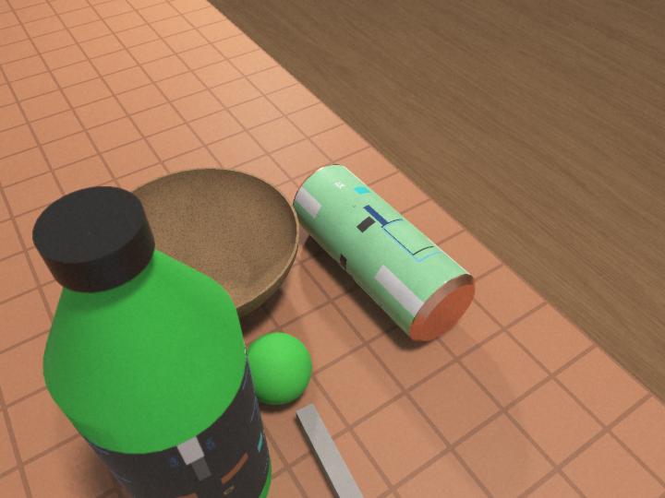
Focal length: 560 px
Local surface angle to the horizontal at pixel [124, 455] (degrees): 89 degrees
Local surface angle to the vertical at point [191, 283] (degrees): 28 degrees
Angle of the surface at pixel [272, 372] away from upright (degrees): 54 degrees
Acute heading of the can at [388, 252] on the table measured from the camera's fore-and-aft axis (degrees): 36 degrees
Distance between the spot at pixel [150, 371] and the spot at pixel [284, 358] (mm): 137 millimetres
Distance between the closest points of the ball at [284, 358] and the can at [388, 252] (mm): 55 millimetres
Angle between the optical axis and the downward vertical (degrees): 42 degrees
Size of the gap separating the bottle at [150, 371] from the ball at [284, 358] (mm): 10 millimetres
